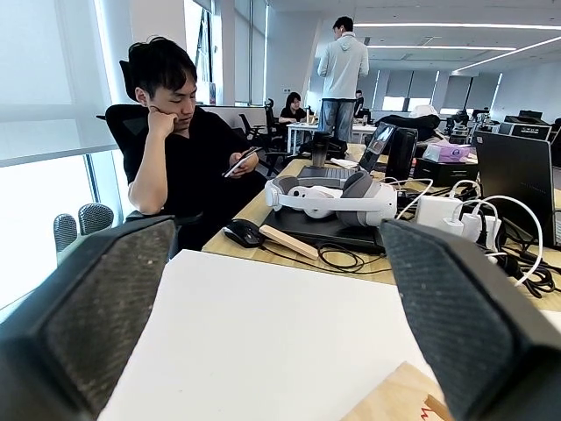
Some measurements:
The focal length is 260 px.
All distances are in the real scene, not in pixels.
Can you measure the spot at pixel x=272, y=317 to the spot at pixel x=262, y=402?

The distance is about 11.1 cm.

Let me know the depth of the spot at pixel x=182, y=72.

It's 83.1 cm away.

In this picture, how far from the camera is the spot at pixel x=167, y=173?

88.6 cm or so.

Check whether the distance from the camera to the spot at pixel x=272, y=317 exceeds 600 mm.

nope

